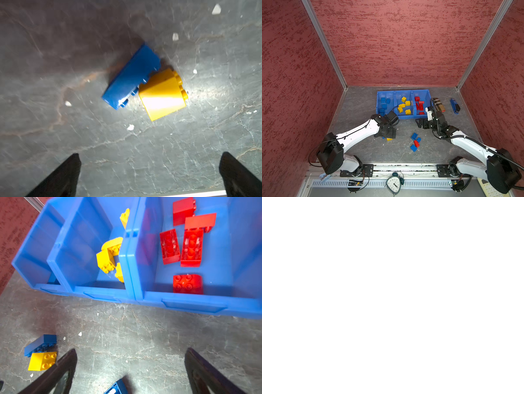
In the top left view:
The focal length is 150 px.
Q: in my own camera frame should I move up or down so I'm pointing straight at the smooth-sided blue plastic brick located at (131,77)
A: Up
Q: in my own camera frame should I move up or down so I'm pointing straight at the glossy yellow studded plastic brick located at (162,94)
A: Up
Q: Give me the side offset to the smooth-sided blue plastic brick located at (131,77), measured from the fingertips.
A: Left: 15mm
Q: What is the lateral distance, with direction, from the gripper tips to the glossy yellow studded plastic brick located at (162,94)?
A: Right: 13mm
